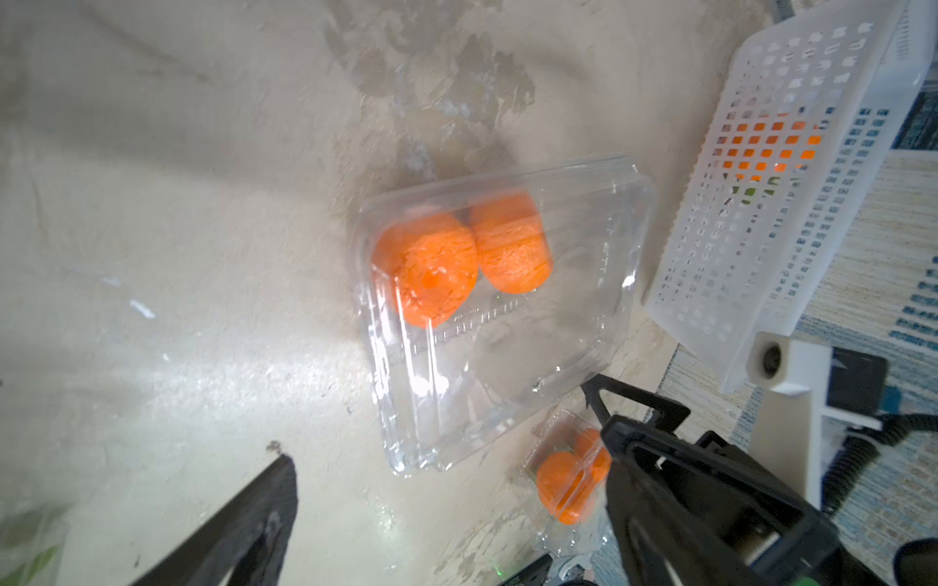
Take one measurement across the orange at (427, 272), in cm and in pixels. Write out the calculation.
Real size ≈ 5.9 cm
Edge pixels: (377, 284), (477, 261)
Size in pixels = sqrt((477 - 377)^2 + (284 - 261)^2) = 103 px
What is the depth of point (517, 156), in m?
0.216
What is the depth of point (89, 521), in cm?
14.7
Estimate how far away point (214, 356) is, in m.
0.154
